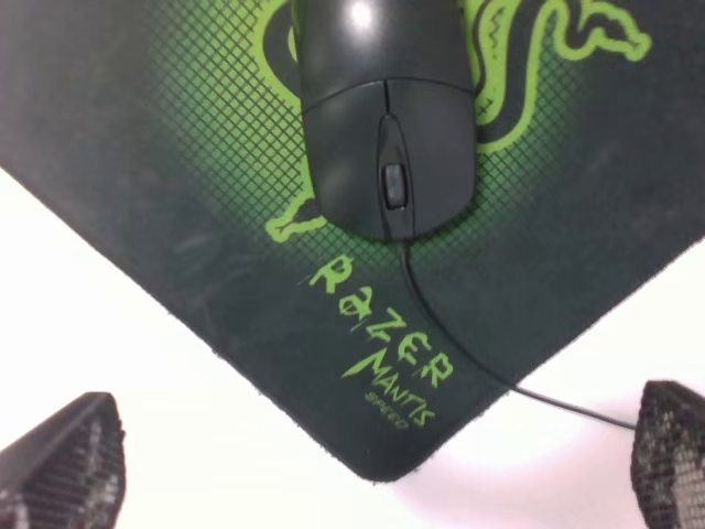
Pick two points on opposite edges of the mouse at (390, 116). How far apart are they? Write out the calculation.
Real size ≈ 5.8 cm
Opposite edges: (302, 124), (474, 109)
Size in the image = √((474 − 302)² + (124 − 109)²) = 173 px
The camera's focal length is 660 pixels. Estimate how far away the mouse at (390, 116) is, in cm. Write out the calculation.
Distance = focal length × real size ÷ size in the image = 660 × 5.8 ÷ 173 = 22.1 cm
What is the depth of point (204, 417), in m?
0.293
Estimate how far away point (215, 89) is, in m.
0.246
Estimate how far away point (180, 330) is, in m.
0.279
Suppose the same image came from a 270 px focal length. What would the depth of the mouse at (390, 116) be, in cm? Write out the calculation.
Distance = focal length × real size ÷ size in the image = 270 × 5.8 ÷ 173 = 9.1 cm
